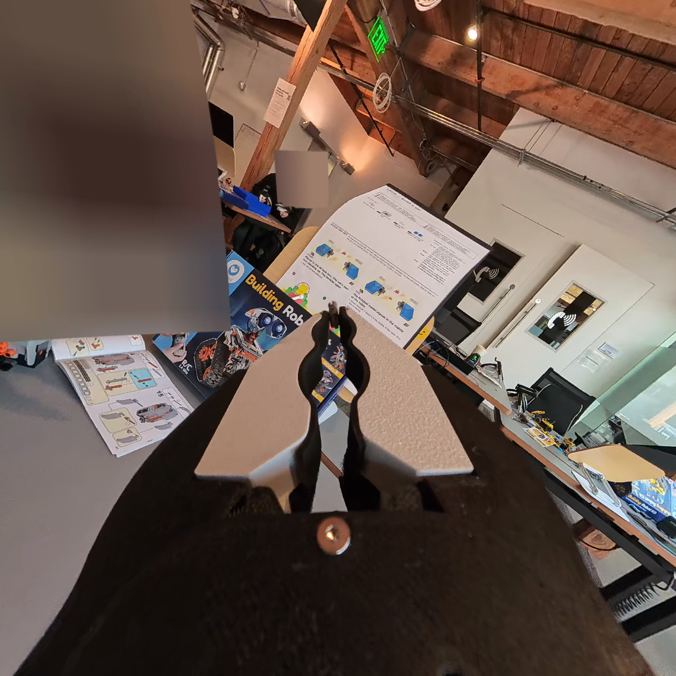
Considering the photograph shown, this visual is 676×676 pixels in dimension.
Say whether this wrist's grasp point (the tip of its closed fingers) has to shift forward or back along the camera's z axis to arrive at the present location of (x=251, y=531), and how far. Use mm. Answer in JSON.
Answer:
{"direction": "back", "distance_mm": 102}

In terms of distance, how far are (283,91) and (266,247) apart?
184.4cm

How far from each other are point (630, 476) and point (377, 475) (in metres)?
2.08

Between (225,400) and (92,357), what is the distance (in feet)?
1.64

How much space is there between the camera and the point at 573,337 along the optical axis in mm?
3723

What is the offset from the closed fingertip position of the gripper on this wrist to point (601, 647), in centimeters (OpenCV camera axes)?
(4.0, 5.8, -11.2)

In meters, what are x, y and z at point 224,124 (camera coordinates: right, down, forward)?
(-0.904, -1.703, 2.258)

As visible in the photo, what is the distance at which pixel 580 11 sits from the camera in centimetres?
206.9

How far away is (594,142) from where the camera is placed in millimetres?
3445

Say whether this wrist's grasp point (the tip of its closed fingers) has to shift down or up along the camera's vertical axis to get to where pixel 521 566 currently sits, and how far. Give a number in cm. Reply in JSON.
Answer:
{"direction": "down", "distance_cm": 5.1}

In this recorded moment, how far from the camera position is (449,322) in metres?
2.52

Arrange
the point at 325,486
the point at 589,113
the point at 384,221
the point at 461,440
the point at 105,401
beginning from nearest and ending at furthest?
1. the point at 461,440
2. the point at 105,401
3. the point at 325,486
4. the point at 384,221
5. the point at 589,113

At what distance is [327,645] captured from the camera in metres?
0.04

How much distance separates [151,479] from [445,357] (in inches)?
67.01

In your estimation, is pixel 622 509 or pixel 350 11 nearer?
pixel 622 509

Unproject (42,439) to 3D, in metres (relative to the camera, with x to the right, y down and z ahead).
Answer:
(-0.341, 0.118, 0.328)

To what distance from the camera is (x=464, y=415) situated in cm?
7.8

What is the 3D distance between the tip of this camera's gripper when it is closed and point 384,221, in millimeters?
486

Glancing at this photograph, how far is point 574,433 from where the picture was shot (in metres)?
3.19

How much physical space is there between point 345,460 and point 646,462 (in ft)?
5.31

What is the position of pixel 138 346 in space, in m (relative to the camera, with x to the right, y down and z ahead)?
(-0.358, 0.015, 0.511)

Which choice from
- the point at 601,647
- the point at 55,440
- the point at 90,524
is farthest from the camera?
the point at 55,440

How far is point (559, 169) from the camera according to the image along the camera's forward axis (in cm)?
338.6

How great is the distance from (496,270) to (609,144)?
178.7cm

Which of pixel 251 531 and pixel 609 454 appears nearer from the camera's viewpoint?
pixel 251 531

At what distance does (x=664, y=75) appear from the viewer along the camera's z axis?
242.1 cm

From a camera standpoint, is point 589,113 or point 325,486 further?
point 589,113
